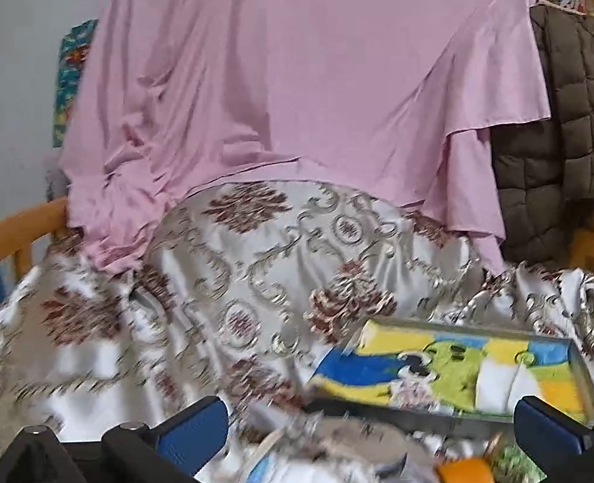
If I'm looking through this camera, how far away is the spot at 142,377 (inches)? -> About 15.6 inches from the camera.
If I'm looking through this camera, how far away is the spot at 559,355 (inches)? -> About 22.7 inches from the camera.
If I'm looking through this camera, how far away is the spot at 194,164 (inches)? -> About 44.1 inches from the camera.
